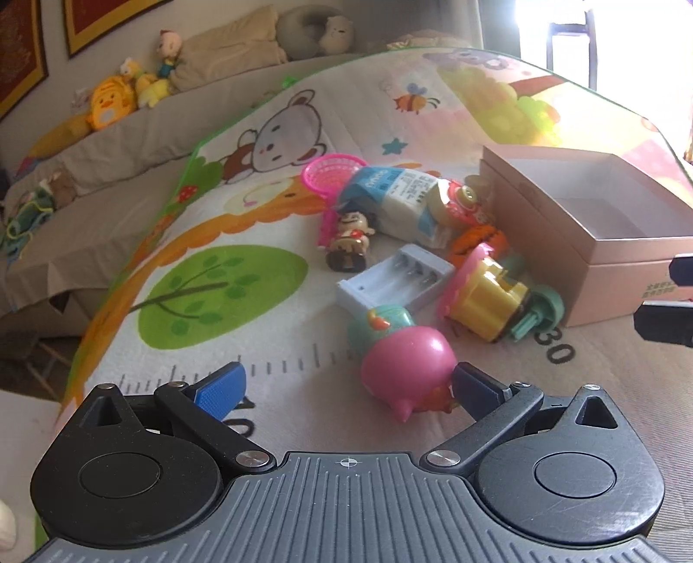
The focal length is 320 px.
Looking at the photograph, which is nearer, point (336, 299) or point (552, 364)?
point (552, 364)

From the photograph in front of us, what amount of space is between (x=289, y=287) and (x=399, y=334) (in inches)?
5.23

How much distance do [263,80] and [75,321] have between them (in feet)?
3.673

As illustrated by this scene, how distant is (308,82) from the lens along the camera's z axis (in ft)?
2.041

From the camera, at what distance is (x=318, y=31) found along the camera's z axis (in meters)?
0.992

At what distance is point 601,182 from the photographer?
30.2cm

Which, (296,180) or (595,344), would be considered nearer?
(595,344)

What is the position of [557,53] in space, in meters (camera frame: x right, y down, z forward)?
(2.024, -2.255, 2.010)

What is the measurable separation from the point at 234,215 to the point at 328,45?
104.8 centimetres

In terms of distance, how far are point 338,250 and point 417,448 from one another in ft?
0.520

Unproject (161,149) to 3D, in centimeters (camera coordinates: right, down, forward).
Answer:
(-77.9, -56.8, 109.9)

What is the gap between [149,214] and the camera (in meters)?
0.704

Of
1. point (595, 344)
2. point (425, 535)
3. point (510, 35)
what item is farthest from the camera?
point (510, 35)

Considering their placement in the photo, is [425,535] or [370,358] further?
[370,358]

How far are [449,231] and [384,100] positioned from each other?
408 millimetres

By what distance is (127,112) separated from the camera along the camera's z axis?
3.467ft

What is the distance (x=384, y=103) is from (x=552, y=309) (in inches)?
20.12

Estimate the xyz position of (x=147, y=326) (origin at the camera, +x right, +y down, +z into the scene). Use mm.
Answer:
(-173, 35, 238)

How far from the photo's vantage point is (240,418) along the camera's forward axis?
6.50 inches

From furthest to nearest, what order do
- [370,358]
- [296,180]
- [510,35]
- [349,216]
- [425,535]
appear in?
[510,35] → [296,180] → [349,216] → [370,358] → [425,535]

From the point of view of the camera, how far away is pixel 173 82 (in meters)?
0.968

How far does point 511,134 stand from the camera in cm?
44.5

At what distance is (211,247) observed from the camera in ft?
1.056
